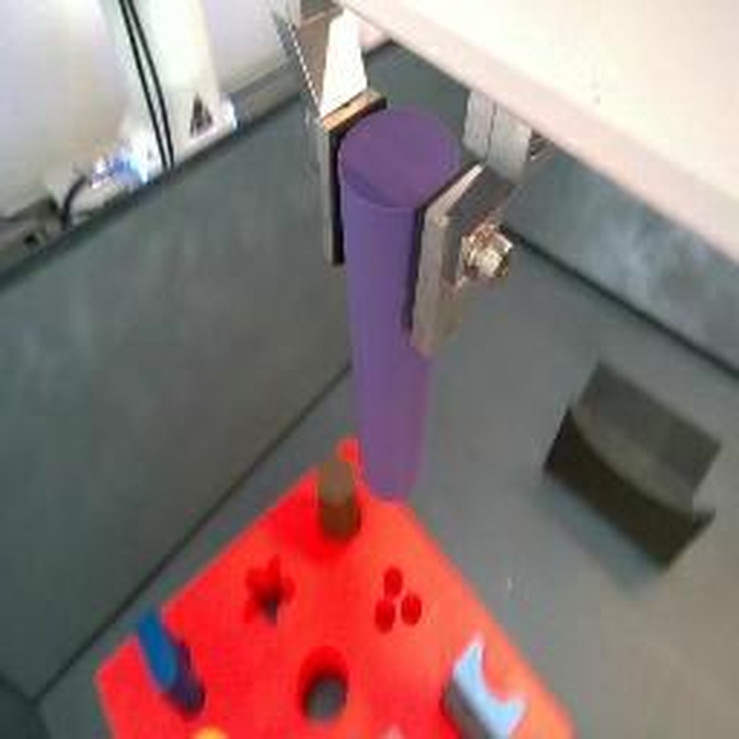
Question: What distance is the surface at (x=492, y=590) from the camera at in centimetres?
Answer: It's roughly 38.8 cm from the lens.

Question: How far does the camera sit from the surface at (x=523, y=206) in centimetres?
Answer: About 61.4 cm.

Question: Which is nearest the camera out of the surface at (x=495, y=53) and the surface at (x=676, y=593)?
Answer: Should be the surface at (x=495, y=53).

